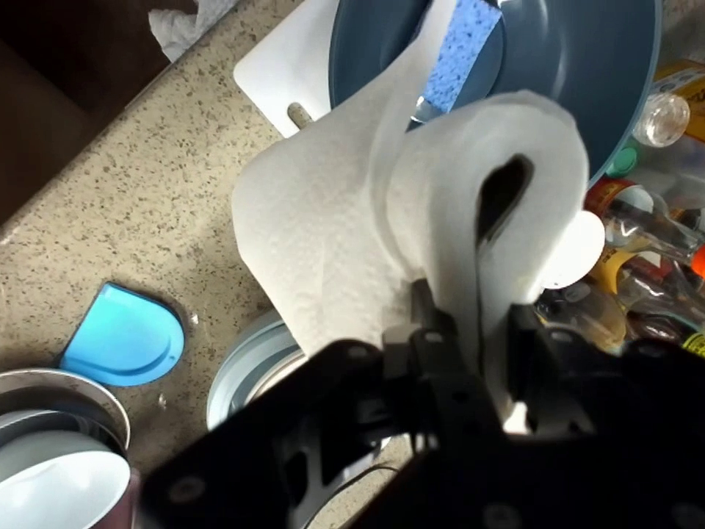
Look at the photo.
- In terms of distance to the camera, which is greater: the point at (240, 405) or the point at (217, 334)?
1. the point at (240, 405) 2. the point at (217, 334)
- 2
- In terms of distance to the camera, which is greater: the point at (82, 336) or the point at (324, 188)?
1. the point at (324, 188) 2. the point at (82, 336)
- 2
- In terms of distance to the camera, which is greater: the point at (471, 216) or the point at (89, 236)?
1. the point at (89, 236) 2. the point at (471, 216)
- 1
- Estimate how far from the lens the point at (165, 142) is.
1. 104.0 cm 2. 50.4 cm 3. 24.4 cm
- 2
